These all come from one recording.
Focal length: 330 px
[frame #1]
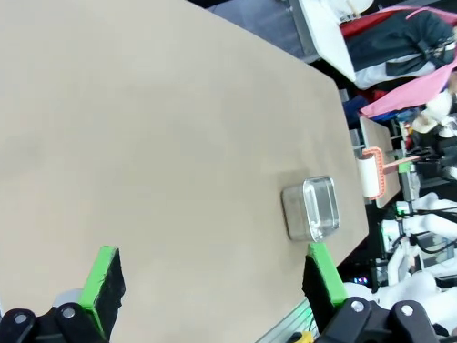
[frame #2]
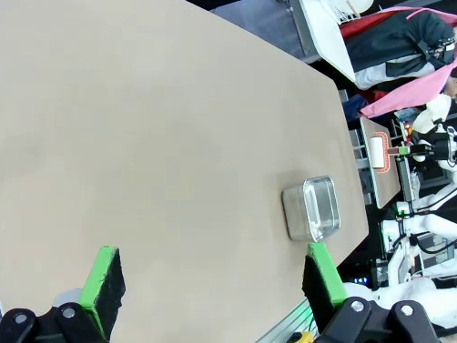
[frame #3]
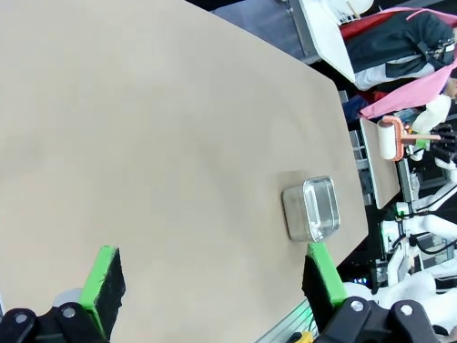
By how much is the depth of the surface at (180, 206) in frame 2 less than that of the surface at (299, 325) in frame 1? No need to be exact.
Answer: 48 cm
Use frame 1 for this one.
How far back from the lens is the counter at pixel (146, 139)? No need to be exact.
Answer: 40 cm
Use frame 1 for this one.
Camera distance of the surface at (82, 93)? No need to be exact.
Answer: 34 cm
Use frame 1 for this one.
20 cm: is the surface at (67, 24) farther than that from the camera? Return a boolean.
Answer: true
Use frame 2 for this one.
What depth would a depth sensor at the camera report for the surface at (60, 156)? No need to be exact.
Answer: 31 cm
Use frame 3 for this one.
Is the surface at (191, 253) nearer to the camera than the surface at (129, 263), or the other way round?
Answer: the surface at (129, 263)
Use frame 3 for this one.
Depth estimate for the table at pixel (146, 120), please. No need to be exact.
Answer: 41 cm
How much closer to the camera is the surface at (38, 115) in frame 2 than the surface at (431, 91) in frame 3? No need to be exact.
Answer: 146 cm
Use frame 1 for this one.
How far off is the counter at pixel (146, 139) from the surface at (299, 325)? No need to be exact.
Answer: 79 cm
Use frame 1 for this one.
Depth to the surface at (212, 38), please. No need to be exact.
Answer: 57 cm
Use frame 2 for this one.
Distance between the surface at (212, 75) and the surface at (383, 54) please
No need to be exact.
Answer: 168 cm
